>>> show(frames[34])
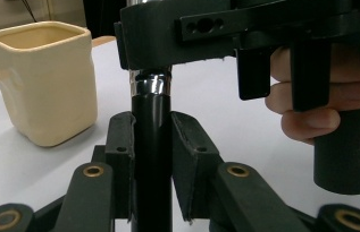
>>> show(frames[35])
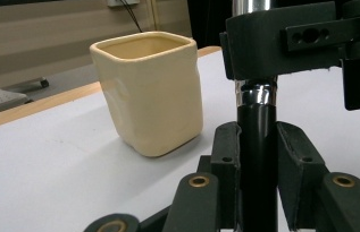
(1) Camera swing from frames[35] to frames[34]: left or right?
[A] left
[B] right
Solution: [B] right
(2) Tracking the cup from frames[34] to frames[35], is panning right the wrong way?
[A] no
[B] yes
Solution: [A] no
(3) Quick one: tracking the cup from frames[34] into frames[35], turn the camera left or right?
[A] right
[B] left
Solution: [A] right
